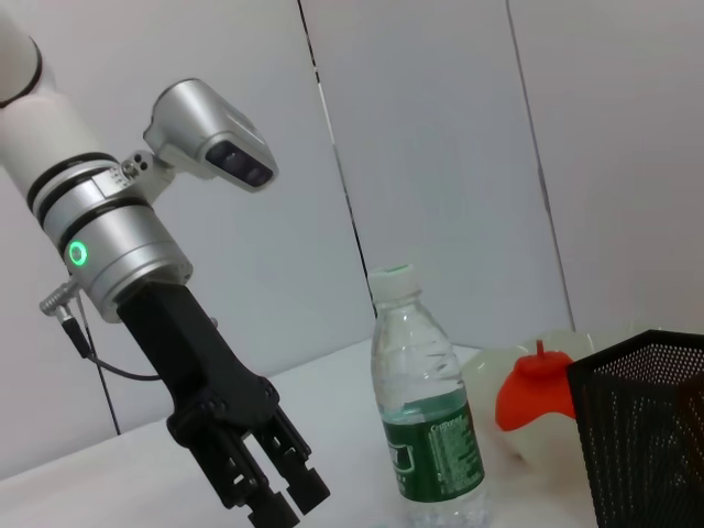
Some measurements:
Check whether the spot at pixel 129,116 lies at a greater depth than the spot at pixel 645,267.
Yes.
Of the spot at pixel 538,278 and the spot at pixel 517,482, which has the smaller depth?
spot at pixel 517,482
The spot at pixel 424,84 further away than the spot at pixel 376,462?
Yes.
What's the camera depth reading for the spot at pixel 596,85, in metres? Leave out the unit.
0.587
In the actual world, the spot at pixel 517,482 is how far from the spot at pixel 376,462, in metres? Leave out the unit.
0.137
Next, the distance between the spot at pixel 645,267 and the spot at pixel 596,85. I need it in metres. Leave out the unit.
0.166
